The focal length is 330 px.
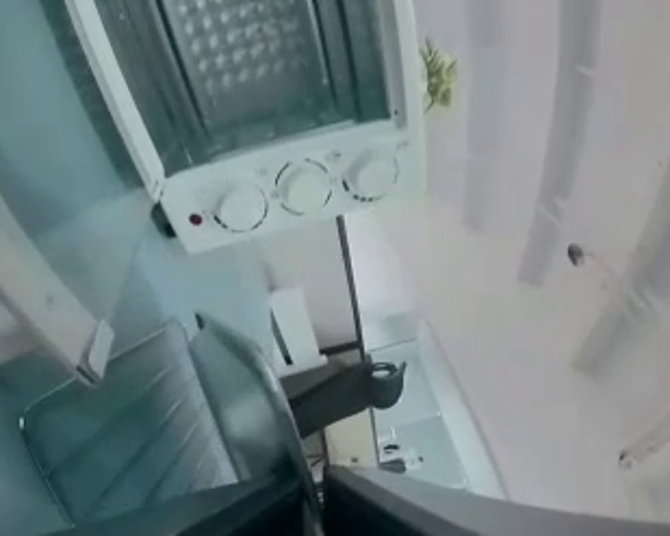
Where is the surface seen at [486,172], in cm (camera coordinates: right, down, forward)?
(200.0, -127.8, 414.3)

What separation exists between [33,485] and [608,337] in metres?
3.865

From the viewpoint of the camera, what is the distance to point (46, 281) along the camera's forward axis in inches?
3.41

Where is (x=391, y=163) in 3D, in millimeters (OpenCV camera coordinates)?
(52, -95, 295)

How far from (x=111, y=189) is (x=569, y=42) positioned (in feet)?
12.215

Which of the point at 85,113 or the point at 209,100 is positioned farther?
the point at 209,100

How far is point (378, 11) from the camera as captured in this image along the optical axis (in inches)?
9.07

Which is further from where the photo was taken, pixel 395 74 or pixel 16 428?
pixel 395 74

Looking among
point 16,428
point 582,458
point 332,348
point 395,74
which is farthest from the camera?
point 582,458

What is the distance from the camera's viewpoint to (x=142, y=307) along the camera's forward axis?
0.244m

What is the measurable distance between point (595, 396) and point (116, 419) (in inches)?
159.86

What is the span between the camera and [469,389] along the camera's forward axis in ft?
10.681

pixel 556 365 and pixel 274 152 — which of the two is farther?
pixel 556 365

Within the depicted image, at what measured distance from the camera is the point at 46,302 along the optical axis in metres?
0.084

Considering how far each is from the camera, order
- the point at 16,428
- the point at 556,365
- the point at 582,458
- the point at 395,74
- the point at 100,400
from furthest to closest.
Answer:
the point at 556,365, the point at 582,458, the point at 395,74, the point at 100,400, the point at 16,428

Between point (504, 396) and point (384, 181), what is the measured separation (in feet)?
11.810

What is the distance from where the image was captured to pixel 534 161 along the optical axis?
3.335 meters

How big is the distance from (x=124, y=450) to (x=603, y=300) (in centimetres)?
376.9

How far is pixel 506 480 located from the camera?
2524 millimetres

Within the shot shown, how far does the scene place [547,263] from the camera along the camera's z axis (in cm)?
347.1

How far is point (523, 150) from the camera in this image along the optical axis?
342.9 centimetres

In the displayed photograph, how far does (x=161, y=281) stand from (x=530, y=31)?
13.102 ft

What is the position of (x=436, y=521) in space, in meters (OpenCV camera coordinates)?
(0.025, 0.058, 0.062)
